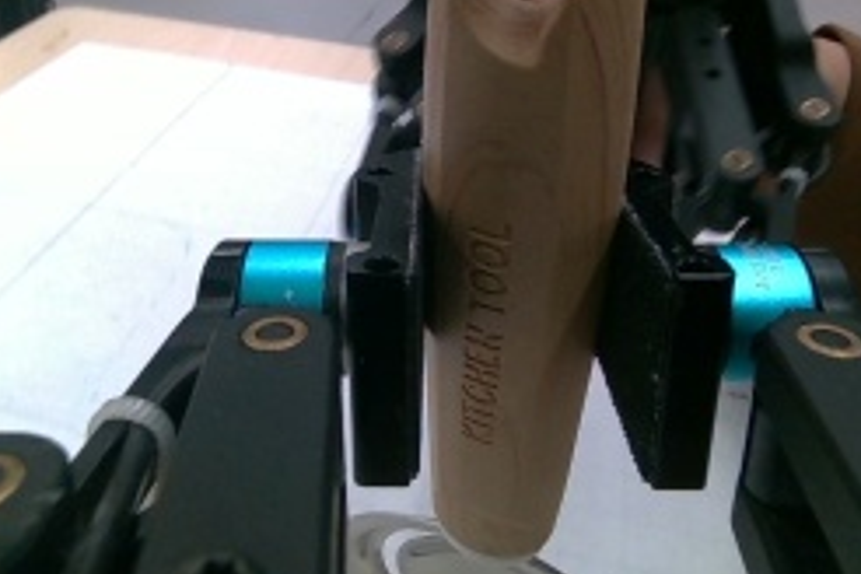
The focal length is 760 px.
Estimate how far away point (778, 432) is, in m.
0.066
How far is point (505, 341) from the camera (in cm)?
9.0
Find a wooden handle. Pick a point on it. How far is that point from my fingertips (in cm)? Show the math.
Where the fingertips would meet: at (499, 228), depth ≈ 11.4 cm
Wooden handle: at (533, 47), depth ≈ 7.8 cm
Forward = object depth - fingertip depth = 7.8 - 11.4 = -3.6 cm
Right of the fingertips ≈ 0.1 cm
Down from the fingertips ≈ -2.1 cm
Straight-line distance = √(forward² + right² + down²) = √((-3.6)² + 0.1² + (-2.1)²) = 4.2 cm
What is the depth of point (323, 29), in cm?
222.4
